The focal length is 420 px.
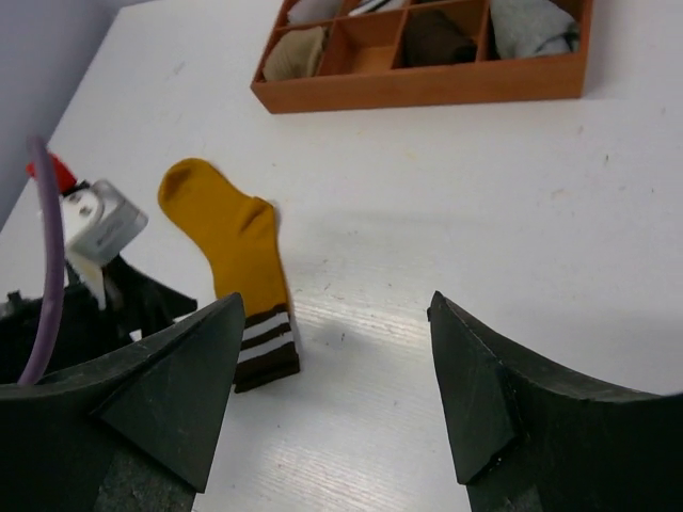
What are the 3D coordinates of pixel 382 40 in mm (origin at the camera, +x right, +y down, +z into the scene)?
(37, -247, 481)

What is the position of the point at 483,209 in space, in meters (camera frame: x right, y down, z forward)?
(0.119, -0.039, 0.374)

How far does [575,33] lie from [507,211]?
16.5 cm

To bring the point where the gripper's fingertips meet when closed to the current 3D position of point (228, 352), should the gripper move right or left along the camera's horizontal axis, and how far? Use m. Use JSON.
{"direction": "left", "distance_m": 0.033}

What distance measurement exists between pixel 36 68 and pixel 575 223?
2.904 ft

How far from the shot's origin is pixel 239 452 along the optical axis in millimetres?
377

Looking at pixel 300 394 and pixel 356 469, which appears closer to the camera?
pixel 356 469

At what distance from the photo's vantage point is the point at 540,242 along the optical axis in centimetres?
34.4

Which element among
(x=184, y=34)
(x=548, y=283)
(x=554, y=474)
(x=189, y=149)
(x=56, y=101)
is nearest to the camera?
(x=554, y=474)

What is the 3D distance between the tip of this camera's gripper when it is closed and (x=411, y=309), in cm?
22.6

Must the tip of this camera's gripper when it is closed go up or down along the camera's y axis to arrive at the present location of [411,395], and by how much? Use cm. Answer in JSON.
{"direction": "down", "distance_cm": 9.6}

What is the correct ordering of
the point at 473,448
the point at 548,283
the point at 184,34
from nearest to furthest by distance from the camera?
the point at 473,448 < the point at 548,283 < the point at 184,34

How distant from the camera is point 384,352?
36.0 cm

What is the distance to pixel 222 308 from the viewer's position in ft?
0.416

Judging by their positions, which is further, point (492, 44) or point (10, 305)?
point (492, 44)

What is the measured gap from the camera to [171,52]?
0.668m

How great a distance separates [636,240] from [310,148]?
12.94 inches

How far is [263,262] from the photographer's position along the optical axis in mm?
443

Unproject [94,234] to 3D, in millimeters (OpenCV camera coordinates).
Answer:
(-152, -12, 247)

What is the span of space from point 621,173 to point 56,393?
15.51 inches

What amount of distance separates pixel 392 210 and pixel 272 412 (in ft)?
0.716

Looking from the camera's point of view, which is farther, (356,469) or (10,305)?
(356,469)

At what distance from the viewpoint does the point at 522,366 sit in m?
0.084

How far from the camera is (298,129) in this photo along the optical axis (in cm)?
49.7

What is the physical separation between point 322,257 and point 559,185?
0.736ft

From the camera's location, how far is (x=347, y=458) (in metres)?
0.340

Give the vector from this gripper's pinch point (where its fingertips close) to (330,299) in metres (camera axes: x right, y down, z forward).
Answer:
(-0.014, 0.025, 0.250)
